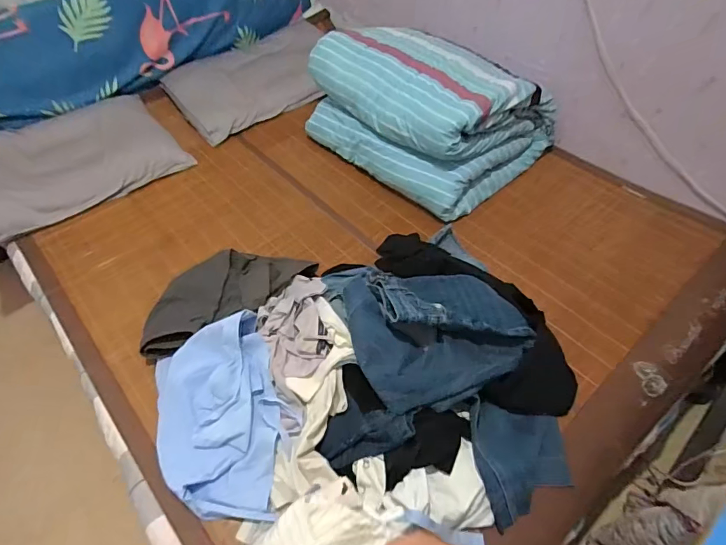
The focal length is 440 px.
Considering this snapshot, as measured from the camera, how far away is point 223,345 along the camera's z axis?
3.055 feet

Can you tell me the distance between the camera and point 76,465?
128.5 cm

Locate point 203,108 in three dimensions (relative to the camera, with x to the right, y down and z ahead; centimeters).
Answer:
(-59.1, -60.7, 163.9)

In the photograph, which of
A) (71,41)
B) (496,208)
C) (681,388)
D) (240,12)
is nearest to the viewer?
(681,388)

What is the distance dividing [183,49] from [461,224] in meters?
1.264

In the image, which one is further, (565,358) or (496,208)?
(496,208)

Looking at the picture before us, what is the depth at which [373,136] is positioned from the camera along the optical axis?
1.359m

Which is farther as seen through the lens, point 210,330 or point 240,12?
point 240,12

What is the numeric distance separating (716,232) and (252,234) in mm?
1306

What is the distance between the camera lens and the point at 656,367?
101.1cm

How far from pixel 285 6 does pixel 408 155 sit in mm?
1139

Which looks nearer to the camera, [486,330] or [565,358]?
[486,330]

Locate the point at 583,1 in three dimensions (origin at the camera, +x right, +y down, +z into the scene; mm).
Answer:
(631, -776, 1269)

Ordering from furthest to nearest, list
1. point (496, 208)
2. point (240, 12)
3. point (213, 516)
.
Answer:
point (240, 12)
point (496, 208)
point (213, 516)

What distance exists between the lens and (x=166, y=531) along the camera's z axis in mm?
817

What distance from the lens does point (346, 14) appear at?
1.969 metres

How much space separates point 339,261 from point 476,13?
39.10 inches

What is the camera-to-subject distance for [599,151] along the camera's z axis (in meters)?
1.476

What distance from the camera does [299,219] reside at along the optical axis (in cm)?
139.4

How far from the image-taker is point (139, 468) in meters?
0.868

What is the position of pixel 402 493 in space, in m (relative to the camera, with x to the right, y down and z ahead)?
(0.068, 0.381, 0.764)

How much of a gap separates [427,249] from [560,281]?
1.163ft

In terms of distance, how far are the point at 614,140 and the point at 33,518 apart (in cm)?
204.4
